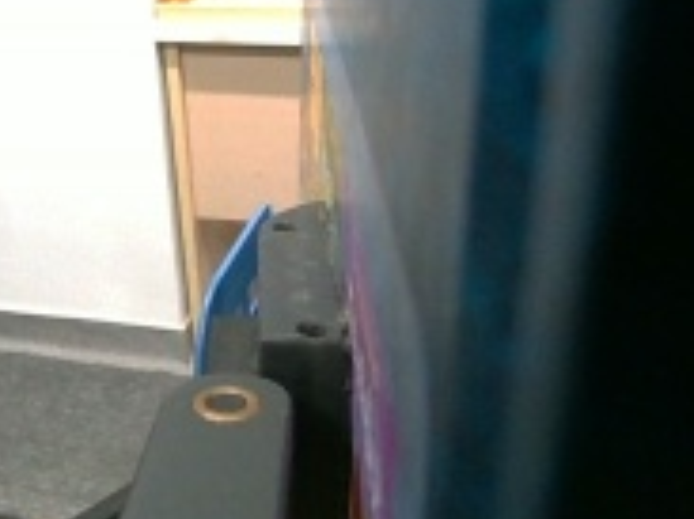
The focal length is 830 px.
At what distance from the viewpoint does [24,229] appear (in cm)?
166.0

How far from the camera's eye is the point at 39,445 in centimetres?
150.0

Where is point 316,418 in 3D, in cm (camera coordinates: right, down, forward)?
(-0.4, 1.8, 9.3)

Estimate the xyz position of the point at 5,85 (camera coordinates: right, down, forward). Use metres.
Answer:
(-0.652, -0.333, 1.512)

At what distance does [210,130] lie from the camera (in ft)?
4.998

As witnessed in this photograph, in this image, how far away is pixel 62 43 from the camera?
1.456 meters

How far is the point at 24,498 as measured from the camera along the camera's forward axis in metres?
1.382

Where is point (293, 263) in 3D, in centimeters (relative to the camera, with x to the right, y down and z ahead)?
(-0.7, 0.0, 10.9)

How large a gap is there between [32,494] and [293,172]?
0.730 metres

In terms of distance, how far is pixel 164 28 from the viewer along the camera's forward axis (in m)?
1.420

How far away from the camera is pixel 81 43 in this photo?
145.1cm

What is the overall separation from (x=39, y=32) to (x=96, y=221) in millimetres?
386

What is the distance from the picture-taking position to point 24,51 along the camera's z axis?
147.3 centimetres

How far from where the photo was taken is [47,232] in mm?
1655

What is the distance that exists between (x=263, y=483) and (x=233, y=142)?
149.1cm
